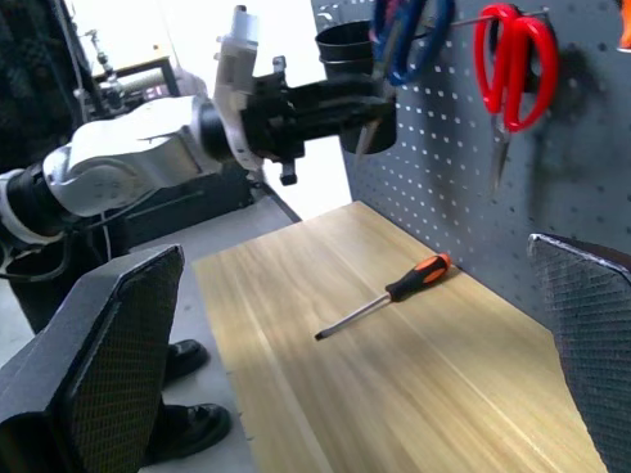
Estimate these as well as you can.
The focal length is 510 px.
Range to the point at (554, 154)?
Around 38.9 cm.
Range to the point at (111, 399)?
Around 6.8 cm.
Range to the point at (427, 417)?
Around 41.0 cm.
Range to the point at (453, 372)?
Around 44.9 cm.
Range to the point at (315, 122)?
Around 36.8 cm.
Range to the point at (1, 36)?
Around 81.4 cm.
